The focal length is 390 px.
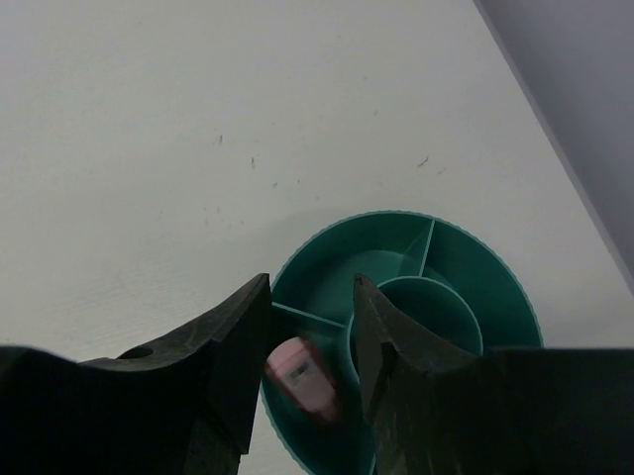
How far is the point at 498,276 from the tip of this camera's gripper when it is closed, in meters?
0.13

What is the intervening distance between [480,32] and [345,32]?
0.14 metres

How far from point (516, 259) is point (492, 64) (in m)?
0.20

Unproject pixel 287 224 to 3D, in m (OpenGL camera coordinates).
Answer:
(-0.031, 0.009, -0.316)

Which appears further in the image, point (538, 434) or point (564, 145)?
point (564, 145)

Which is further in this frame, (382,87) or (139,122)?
(382,87)

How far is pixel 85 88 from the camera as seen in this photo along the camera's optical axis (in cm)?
35.1

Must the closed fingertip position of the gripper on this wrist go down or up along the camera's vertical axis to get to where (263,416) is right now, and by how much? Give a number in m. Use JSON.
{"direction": "down", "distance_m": 0.106}

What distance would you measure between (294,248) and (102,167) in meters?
0.18

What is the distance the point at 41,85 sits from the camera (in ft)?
1.15

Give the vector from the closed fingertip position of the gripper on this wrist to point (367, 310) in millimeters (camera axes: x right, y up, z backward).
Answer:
(17, -2, 42)

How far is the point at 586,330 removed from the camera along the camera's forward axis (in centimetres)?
29.8

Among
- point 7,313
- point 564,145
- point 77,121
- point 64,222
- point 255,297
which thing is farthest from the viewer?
point 564,145

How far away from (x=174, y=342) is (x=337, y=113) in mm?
307

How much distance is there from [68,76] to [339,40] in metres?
0.26

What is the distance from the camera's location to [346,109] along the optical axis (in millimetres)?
357

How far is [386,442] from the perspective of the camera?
6.5cm

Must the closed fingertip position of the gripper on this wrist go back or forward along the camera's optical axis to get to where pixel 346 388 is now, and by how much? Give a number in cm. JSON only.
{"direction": "forward", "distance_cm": 7.5}

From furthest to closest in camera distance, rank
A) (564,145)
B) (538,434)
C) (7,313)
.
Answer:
1. (564,145)
2. (7,313)
3. (538,434)

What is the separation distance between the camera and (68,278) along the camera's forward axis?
11.51 inches

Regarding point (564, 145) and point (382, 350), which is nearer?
point (382, 350)

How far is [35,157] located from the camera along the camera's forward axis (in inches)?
12.79

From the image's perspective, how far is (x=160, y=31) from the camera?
37.8 centimetres

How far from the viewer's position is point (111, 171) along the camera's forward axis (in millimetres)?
324

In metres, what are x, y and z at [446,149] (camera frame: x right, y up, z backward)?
(0.108, 0.076, -0.347)

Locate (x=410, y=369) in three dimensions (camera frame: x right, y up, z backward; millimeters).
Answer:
(13, -21, -62)

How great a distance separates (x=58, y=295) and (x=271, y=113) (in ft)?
0.74
